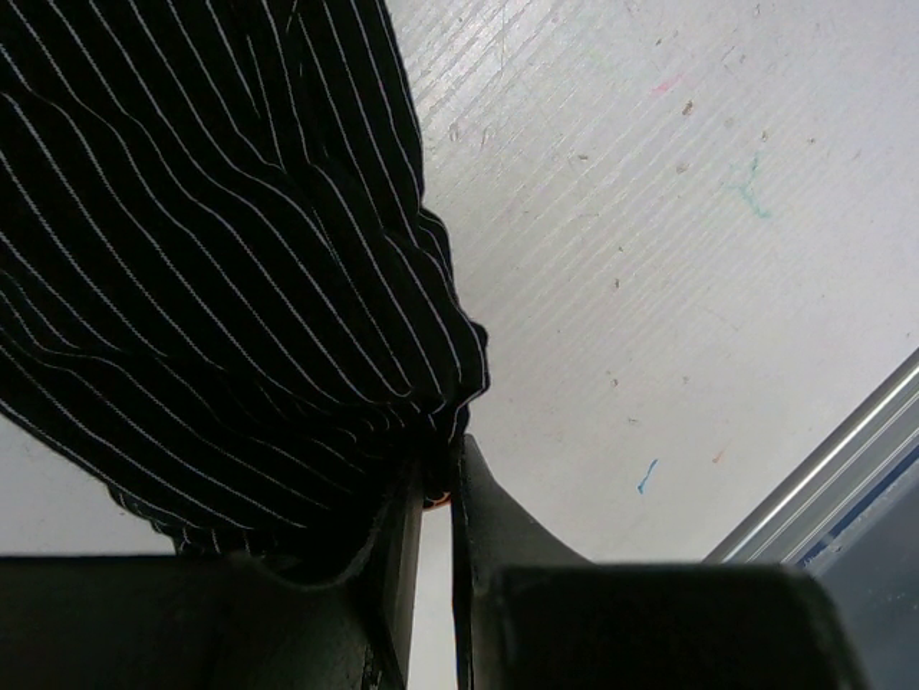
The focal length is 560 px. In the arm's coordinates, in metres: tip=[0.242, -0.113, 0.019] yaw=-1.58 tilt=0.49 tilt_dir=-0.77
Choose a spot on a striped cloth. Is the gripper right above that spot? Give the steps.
Striped cloth: at (237, 334)
Spot straight below the gripper: (437, 441)
Gap right in the picture ≈ -0.043 m
Gap up in the picture ≈ 0.038 m
Picture right, in the arm's axes = (cos(yaw), sin(yaw)) = (cos(-1.58), sin(-1.58)) = (-0.009, -1.000)
Picture up, in the arm's axes = (-sin(yaw), cos(yaw)) = (1.000, -0.009)
Move = gap right · picture right + gap up · picture up = -0.043 · (-0.009, -1.000) + 0.038 · (1.000, -0.009) = (0.038, 0.043) m
Target = tip + move = (0.242, -0.113) + (0.038, 0.043) = (0.280, -0.070) m
Length of the move = √(0.038² + 0.043²) = 0.057 m
Lined up (within 0.02 m)? 0.057 ≥ 0.02, so no
